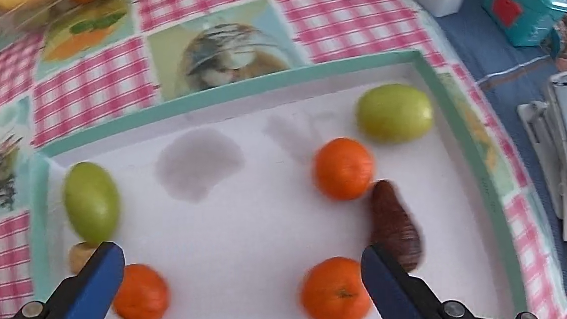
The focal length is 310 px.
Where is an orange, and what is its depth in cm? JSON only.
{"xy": [342, 163], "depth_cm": 15.9}
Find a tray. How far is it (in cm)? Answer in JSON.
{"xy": [223, 208], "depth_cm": 18.7}
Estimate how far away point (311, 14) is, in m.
0.240
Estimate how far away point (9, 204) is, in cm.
20.7
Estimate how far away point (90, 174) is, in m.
0.170
